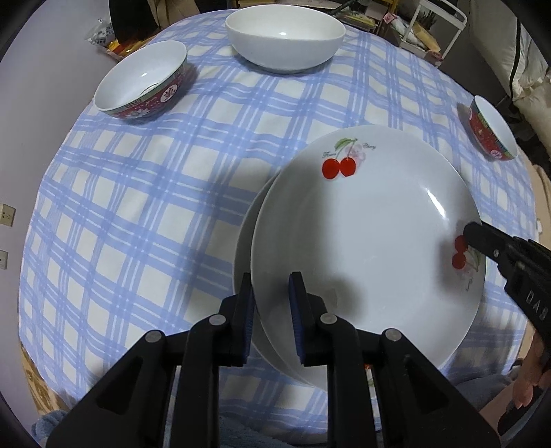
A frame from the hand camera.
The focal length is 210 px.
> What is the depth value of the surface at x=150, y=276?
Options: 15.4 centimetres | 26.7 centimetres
15.4 centimetres
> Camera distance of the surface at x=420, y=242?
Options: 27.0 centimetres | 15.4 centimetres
15.4 centimetres
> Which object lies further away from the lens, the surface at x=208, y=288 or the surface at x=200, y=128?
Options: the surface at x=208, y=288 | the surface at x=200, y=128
the surface at x=200, y=128
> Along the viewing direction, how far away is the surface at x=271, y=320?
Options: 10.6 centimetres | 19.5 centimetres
10.6 centimetres
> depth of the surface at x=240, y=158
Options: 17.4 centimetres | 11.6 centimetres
17.4 centimetres
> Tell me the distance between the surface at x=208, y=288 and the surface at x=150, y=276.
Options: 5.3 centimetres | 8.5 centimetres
5.3 centimetres
